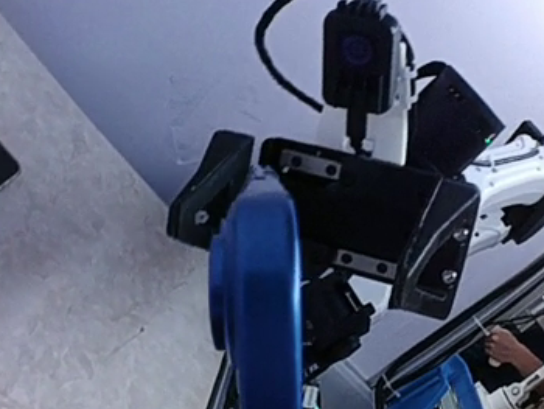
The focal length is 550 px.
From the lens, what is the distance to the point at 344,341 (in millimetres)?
557

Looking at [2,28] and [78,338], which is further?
[2,28]

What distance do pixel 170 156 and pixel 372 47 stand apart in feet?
1.908

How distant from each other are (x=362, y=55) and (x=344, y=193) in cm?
7.3

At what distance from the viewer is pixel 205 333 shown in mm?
599

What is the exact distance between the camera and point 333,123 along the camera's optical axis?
0.293 metres

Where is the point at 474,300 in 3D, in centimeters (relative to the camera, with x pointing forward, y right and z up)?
(81.4, 31.7, -15.4)

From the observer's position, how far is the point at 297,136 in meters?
0.766

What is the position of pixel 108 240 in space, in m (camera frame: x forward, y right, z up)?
(0.565, -0.173, -0.039)

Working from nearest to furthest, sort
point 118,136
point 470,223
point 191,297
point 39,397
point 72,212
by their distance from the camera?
point 470,223, point 39,397, point 72,212, point 191,297, point 118,136

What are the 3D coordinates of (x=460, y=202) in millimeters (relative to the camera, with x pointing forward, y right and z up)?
(240, 86, 0)

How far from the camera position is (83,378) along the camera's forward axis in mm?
404

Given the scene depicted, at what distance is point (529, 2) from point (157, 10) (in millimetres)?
526

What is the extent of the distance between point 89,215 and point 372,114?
0.386 m

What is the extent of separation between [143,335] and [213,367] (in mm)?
97

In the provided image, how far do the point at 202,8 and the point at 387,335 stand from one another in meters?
0.569

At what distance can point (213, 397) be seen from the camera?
1.729 ft

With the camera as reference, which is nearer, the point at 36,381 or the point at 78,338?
the point at 36,381

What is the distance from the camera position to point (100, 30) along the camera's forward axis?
745mm

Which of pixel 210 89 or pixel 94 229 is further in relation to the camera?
pixel 210 89

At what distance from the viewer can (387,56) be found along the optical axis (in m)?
0.243

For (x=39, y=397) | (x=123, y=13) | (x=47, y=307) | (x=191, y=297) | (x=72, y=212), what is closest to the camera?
(x=39, y=397)

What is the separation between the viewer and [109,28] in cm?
74.3
